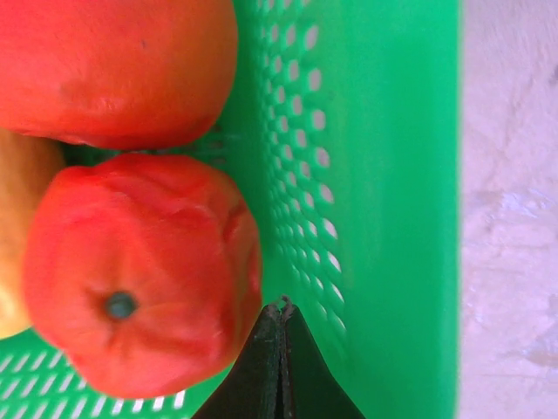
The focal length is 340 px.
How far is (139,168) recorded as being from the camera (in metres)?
0.097

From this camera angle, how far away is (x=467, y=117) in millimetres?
144

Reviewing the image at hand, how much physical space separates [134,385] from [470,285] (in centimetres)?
14.8

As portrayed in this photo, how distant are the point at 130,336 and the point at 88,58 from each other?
0.232 feet

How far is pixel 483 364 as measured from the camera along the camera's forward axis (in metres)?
0.171

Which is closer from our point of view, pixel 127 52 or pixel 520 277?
pixel 127 52

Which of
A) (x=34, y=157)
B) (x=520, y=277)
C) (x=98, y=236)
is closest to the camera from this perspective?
(x=98, y=236)

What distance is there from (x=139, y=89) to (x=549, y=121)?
16.2 cm

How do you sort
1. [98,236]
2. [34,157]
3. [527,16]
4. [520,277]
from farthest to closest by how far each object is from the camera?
[520,277] > [527,16] > [34,157] > [98,236]

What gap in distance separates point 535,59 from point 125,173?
162 millimetres

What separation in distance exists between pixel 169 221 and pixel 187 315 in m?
0.025

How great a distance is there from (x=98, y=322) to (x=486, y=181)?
15.7cm

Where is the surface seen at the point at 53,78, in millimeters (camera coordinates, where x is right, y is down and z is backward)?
(-56, -33, -86)

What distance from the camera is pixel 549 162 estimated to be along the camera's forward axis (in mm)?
149

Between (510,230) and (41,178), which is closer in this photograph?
(41,178)

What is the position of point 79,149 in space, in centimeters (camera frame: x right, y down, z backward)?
(-8.2, -2.4, -14.2)

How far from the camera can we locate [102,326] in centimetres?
8.6

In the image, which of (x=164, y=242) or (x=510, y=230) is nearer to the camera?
(x=164, y=242)

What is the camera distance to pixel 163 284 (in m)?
0.085

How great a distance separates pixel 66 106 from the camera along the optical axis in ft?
0.293

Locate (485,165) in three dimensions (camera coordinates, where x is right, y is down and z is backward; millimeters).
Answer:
(91, -18, -148)

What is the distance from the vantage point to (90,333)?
86mm

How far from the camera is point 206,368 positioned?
9.1 centimetres
